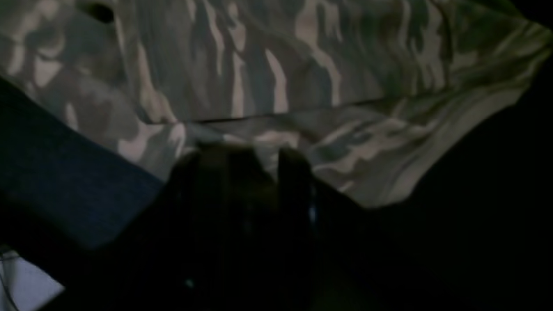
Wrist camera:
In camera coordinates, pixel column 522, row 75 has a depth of 0.350 metres.
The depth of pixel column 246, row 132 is 0.268 metres.
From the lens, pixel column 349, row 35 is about 0.291 metres away.
